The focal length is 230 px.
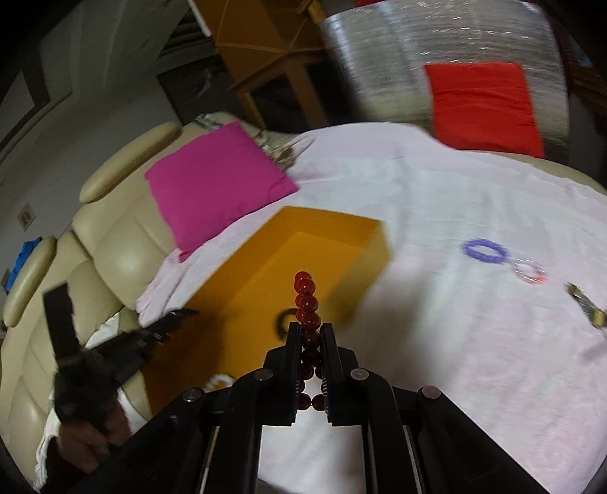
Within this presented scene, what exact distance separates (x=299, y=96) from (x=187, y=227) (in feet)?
2.374

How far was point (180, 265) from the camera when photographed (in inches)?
23.20

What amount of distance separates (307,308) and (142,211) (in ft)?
2.541

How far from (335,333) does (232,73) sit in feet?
4.177

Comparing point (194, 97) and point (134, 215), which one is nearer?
point (134, 215)

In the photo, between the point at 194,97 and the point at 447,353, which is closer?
the point at 447,353

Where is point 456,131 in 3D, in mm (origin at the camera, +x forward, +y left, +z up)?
(532, -475, 431)

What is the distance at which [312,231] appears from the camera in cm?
39.6

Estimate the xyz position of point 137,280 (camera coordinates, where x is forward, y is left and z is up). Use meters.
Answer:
(0.602, 0.541, -0.041)

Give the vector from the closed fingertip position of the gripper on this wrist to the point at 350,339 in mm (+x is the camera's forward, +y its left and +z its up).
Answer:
(113, -46, -41)

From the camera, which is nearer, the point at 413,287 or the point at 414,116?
the point at 413,287

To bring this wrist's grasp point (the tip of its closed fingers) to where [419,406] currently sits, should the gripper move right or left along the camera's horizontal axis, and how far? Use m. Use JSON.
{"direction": "right", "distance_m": 0.036}

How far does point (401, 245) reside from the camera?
1.000ft

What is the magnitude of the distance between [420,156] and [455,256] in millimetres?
343

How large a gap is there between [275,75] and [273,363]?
1.101 m

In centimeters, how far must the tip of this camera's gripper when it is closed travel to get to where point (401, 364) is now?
12.7

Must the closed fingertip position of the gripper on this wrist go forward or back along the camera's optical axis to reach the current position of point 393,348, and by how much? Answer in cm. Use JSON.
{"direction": "forward", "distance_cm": 8.5}

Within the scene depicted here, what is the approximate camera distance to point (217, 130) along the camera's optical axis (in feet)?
2.124

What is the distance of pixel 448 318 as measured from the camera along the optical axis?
0.681ft

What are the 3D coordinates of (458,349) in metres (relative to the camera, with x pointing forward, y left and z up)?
(0.181, -0.146, -0.078)

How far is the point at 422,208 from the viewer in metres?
0.347

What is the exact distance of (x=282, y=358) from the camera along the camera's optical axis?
3.52 inches

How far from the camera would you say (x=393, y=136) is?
21.01 inches

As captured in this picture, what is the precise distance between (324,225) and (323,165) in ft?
1.220

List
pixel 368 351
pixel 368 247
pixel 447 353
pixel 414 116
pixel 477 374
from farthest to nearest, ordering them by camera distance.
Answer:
1. pixel 414 116
2. pixel 368 247
3. pixel 368 351
4. pixel 447 353
5. pixel 477 374

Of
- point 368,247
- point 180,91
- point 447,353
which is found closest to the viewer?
point 447,353

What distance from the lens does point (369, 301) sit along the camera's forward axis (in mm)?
265
